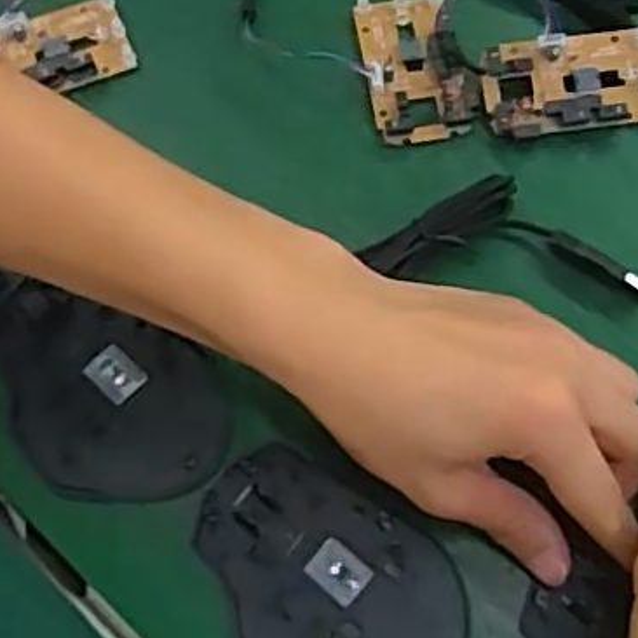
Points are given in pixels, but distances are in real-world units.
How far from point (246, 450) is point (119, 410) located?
2.12 inches

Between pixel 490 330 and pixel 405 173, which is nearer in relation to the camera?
pixel 490 330

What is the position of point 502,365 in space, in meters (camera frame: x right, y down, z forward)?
(0.061, 0.015, 0.325)

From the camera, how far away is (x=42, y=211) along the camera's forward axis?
1.055ft

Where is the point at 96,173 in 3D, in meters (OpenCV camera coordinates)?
(-0.070, -0.047, 0.323)

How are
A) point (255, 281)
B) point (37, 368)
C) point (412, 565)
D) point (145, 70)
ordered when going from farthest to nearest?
point (145, 70) → point (37, 368) → point (412, 565) → point (255, 281)

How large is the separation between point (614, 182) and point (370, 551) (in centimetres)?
19.8

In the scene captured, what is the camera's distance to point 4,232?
0.326 m

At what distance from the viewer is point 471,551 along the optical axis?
1.234 ft

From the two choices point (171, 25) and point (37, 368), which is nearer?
point (37, 368)

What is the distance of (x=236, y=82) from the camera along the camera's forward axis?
1.517 feet

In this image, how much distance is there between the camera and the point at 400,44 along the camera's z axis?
45.9cm

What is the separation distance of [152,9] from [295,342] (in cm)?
23.4

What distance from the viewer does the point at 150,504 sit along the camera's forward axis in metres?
0.391

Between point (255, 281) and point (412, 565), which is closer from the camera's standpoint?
point (255, 281)

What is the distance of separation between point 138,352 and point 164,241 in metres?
0.100

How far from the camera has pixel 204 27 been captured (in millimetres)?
474

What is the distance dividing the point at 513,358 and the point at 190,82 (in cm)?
22.3

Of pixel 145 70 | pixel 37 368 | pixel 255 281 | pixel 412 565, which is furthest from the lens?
pixel 145 70

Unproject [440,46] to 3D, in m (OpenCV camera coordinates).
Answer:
(0.056, -0.127, 0.449)

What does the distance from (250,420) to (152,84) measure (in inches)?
6.73

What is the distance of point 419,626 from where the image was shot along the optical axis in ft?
1.210

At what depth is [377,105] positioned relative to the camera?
1.466 ft
